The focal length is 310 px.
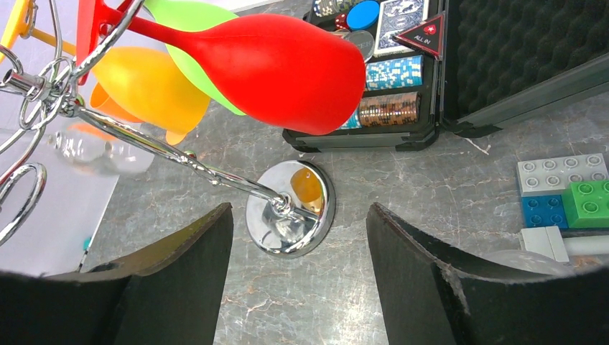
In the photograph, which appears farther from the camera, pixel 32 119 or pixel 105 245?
pixel 105 245

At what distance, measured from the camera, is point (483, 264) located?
0.251ft

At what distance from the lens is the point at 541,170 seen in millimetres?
296

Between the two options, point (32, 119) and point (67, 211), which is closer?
point (32, 119)

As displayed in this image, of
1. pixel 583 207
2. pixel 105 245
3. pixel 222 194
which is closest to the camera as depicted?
pixel 583 207

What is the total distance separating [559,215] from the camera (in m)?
0.29

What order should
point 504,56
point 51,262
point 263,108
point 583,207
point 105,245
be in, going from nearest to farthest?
point 263,108 → point 583,207 → point 504,56 → point 105,245 → point 51,262

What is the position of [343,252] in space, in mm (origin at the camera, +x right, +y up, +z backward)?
(53, -103, -404)

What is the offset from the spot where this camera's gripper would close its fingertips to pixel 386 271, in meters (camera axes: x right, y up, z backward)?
(0.032, -0.020, 0.034)

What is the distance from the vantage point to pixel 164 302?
0.243 ft

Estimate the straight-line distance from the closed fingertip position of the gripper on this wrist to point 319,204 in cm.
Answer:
27.7

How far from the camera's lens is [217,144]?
60.0 cm

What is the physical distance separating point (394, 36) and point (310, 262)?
0.32 m

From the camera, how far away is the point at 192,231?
10.4 cm

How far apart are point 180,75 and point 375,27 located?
27.4cm

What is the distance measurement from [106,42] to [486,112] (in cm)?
30.1

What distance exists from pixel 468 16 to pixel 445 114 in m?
0.13

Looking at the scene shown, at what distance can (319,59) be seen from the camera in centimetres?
20.2

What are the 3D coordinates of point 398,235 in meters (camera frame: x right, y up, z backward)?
(0.031, -0.020, -0.101)

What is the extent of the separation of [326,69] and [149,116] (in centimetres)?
22.8

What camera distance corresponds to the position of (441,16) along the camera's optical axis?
1.258 ft

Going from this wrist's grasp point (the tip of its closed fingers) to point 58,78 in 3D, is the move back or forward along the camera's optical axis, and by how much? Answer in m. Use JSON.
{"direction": "forward", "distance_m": 0.063}

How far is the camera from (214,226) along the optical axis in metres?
0.12

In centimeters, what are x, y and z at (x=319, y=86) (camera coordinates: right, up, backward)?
(1.1, 5.8, -20.6)

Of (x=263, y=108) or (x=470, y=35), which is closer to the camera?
(x=263, y=108)

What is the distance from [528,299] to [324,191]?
1.254ft

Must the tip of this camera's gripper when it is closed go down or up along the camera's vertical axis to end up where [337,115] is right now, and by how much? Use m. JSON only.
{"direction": "up", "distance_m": 0.060}
